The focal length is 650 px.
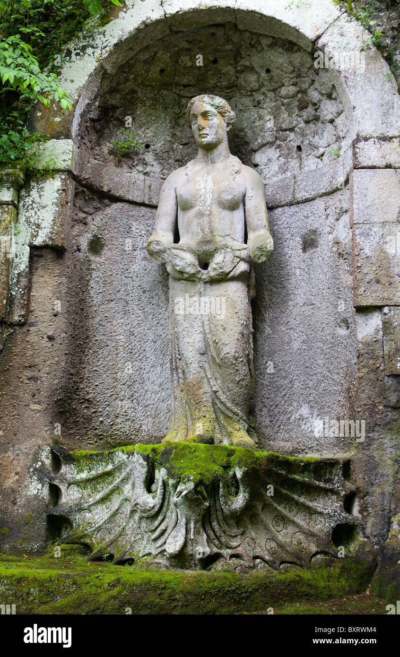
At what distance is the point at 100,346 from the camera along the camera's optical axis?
5.23 metres

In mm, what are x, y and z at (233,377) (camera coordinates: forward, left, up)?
(4676, -243, -351)

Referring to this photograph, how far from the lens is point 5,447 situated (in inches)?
182

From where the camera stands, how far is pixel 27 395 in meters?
4.73

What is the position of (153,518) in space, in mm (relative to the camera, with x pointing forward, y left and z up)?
(4133, 295, -1204)

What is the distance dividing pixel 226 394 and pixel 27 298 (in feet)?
5.43

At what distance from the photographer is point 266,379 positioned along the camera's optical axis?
5.36 m

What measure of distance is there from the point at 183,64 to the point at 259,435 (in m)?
3.33

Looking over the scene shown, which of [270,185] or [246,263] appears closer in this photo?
[246,263]

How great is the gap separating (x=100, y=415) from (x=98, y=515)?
35.9 inches

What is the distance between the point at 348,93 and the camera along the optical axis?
16.7 ft

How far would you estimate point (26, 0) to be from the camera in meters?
5.13

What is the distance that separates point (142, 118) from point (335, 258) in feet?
7.21

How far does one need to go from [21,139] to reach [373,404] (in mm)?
3298

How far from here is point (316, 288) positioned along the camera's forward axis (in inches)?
209

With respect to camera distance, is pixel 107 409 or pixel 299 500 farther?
pixel 107 409

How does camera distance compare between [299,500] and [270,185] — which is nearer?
[299,500]

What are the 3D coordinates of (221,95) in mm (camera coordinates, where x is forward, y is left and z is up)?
(5918, -200, 2120)

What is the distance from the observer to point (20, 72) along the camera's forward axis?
4648 mm

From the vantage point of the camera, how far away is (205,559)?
3910 mm
